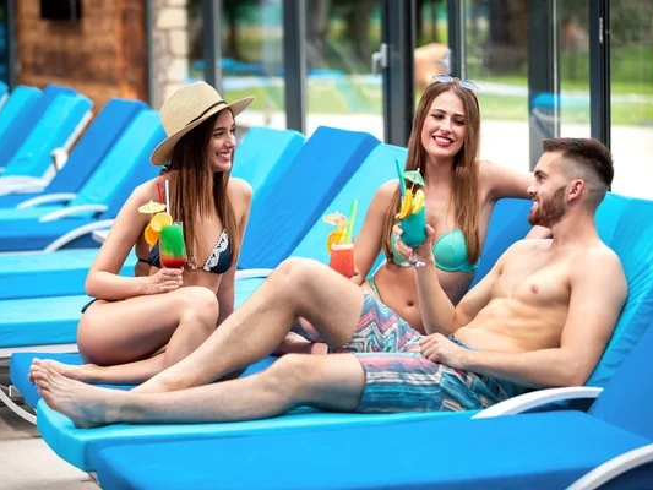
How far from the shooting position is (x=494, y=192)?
715 centimetres

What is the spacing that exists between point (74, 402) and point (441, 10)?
815 centimetres

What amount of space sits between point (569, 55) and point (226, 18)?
8.64 meters

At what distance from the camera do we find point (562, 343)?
19.5 ft

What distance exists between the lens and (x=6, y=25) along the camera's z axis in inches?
1140

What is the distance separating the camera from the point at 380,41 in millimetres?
14968

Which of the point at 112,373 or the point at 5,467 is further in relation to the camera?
the point at 5,467

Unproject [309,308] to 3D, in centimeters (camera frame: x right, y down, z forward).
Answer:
(-5, 17, 616)

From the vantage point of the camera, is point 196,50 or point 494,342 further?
point 196,50

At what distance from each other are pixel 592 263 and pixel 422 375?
20.7 inches

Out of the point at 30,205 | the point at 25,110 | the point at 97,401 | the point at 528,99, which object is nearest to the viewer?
the point at 97,401

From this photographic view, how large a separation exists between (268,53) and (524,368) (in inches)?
498

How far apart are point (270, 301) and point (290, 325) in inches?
4.6

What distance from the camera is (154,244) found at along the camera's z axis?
6801 mm

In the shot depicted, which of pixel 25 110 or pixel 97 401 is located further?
pixel 25 110

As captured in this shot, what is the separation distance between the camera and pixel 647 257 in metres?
6.01

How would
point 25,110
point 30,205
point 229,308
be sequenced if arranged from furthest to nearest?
point 25,110 → point 30,205 → point 229,308

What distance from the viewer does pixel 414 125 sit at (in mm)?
7192

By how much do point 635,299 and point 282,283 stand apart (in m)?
0.92

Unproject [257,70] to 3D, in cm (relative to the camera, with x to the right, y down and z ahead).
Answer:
(-55, -141, 1881)

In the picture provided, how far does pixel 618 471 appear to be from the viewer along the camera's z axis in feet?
16.2

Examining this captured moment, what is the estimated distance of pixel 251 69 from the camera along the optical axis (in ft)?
62.3

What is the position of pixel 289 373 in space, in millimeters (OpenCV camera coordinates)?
(-91, 318, 5806)
